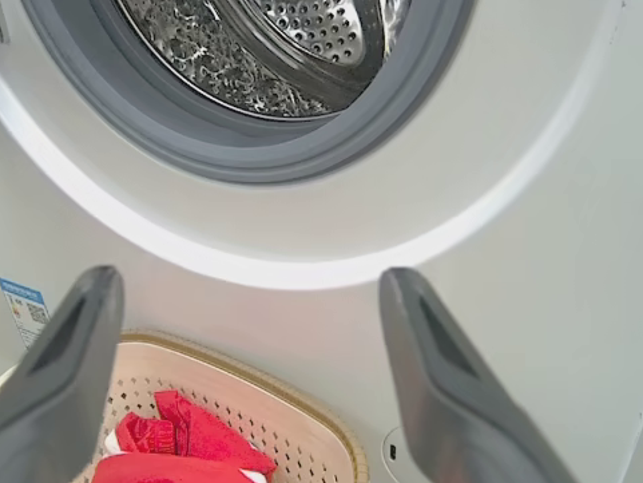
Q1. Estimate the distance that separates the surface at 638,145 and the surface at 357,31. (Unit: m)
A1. 0.46

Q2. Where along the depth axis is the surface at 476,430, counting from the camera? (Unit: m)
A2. 0.08

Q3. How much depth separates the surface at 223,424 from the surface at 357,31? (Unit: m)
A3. 0.22

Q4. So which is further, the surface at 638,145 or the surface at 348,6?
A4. surface at 348,6

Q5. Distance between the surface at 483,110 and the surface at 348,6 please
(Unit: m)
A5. 0.41

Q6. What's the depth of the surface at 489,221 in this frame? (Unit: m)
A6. 0.37

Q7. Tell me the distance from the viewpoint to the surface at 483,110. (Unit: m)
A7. 0.36

